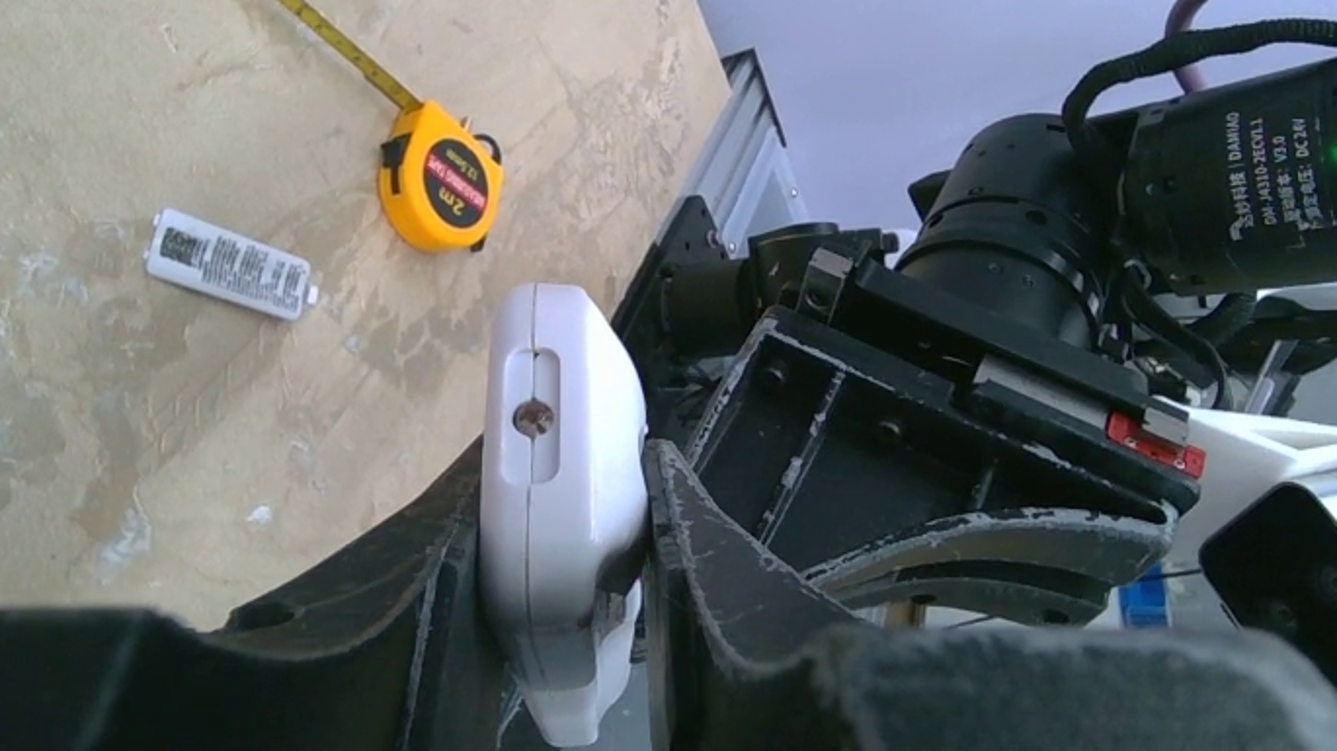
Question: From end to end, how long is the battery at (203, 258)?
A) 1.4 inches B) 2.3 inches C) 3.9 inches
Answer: B

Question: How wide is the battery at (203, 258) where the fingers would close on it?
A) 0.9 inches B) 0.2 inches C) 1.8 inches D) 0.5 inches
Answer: A

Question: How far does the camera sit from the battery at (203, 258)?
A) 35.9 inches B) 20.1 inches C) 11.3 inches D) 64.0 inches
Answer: C

